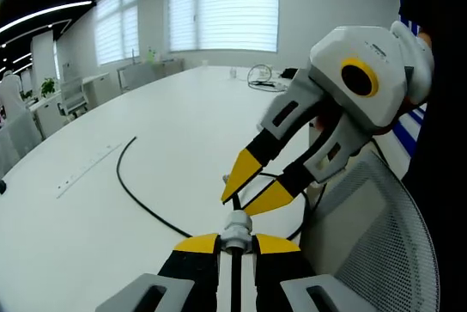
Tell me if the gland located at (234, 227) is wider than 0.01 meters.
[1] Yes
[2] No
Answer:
1
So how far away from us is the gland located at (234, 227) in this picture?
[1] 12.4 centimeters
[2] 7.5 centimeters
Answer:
1
